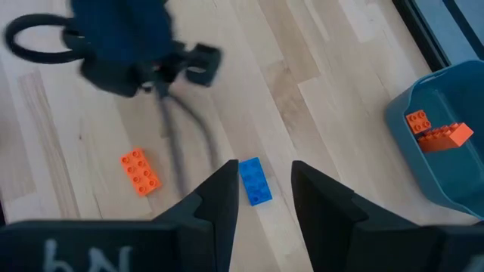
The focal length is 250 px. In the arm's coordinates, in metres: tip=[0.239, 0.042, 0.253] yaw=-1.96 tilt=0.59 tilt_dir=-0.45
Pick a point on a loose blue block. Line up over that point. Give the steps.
Loose blue block: pixel (254, 181)
Spot straight below the gripper: (239, 189)
Offset right in the image ≈ 0.021 m
Offset up in the image ≈ 0.011 m
Image right, in the arm's axes = (cos(yaw), sin(yaw)) = (cos(-1.96), sin(-1.96)) = (-0.379, -0.925)
Image up, in the arm's axes = (-sin(yaw), cos(yaw)) = (0.925, -0.379)
Move = offset right · image right + offset up · image up = 0.021 · (-0.379, -0.925) + 0.011 · (0.925, -0.379) = (0.002, -0.024) m
New position = tip + move = (0.239, 0.042) + (0.002, -0.024) = (0.241, 0.018) m
Distance to move = √(0.002² + (-0.024)²) = 0.024 m
Lined up already (within 0.02 m)? 0.024 ≥ 0.02, so no
